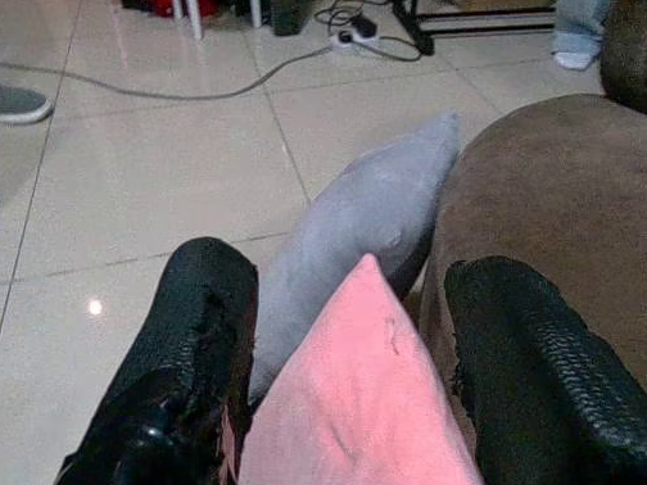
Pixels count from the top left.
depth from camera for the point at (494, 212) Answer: around 0.436 meters
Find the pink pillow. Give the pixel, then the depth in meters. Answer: (370, 436), 0.366 meters
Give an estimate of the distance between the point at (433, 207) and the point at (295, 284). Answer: around 0.191 meters
